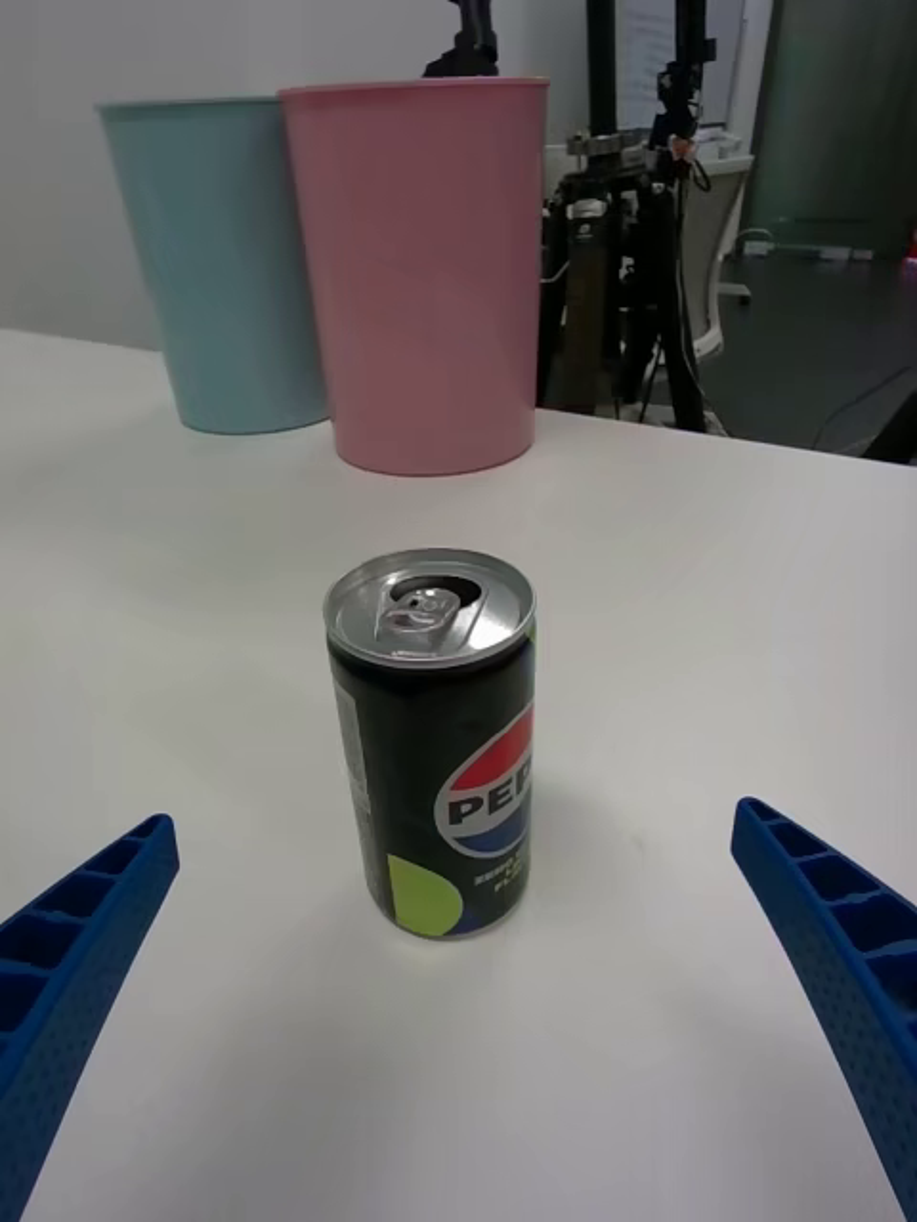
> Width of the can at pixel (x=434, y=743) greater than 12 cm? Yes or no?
No.
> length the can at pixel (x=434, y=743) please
11.2 cm.
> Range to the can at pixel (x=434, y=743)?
17.3 cm.
